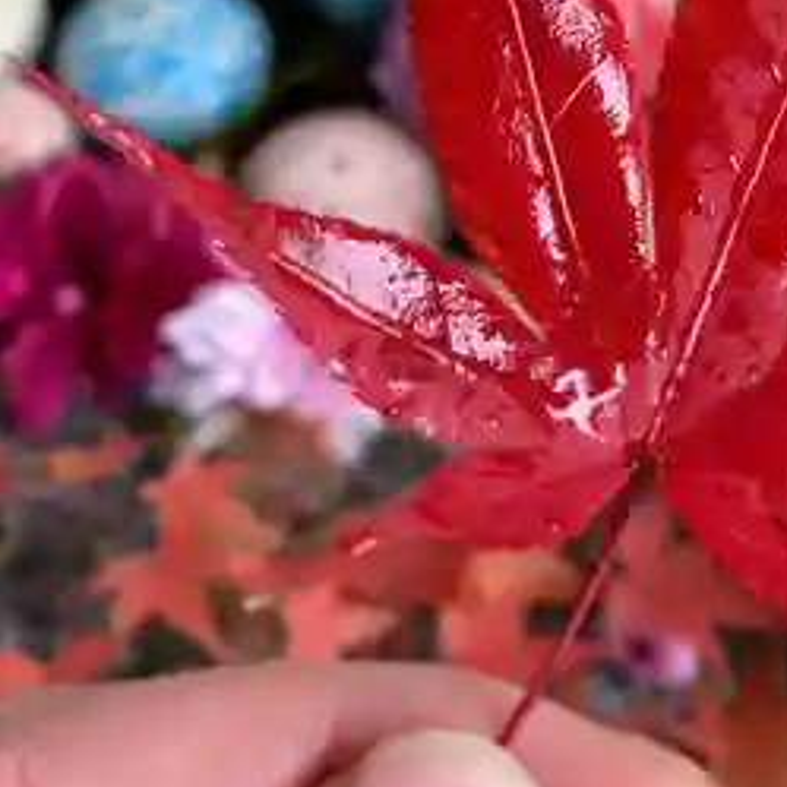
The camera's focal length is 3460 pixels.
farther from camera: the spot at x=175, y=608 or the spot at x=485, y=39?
The spot at x=175, y=608

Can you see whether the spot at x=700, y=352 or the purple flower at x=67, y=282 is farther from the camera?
The purple flower at x=67, y=282

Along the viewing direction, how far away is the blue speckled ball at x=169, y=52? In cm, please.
Approx. 60.3 centimetres

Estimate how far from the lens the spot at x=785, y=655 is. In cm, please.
Approx. 56.7 centimetres

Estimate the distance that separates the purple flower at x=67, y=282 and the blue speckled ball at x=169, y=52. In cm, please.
Approx. 4.4 centimetres

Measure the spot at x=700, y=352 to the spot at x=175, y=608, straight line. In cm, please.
Approx. 14.6 centimetres

